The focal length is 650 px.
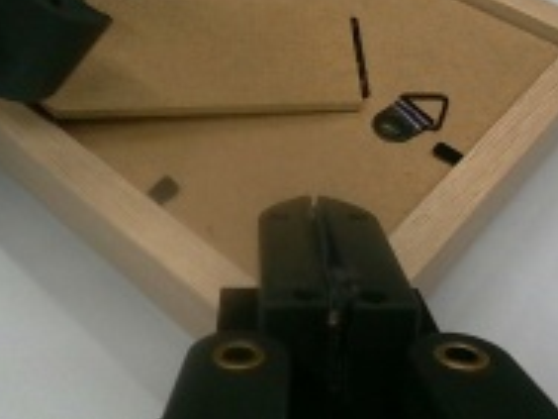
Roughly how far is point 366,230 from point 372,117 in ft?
0.23

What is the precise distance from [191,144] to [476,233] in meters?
0.07

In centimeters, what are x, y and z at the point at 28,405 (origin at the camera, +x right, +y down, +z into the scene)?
(-5.3, 4.1, 13.2)

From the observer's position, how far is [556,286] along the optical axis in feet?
0.50

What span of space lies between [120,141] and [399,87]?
0.215ft

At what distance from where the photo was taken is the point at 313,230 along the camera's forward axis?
0.08 meters

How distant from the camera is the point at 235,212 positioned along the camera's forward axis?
12.1 centimetres

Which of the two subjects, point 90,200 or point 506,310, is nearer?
point 90,200

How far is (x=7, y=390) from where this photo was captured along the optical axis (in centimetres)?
13.4

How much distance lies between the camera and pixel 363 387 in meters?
0.07

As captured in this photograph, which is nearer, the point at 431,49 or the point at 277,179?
the point at 277,179

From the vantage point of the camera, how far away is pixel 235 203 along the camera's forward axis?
0.403ft

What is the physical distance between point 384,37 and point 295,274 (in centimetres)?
10.6

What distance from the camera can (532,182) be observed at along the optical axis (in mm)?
171

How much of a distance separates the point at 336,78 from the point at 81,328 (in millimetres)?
82

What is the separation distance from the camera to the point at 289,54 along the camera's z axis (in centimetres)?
15.7

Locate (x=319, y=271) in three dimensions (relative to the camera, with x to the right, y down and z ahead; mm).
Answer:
(5, 7, 75)

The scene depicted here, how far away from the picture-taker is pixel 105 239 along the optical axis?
0.13 meters

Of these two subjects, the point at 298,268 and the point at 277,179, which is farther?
the point at 277,179

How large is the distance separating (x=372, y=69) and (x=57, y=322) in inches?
3.71

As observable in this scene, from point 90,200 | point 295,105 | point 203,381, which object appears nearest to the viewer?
point 203,381

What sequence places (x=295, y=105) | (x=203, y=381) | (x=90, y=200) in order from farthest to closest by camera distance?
(x=295, y=105), (x=90, y=200), (x=203, y=381)

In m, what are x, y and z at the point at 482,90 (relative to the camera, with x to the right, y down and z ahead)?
(0.047, -0.027, 0.153)
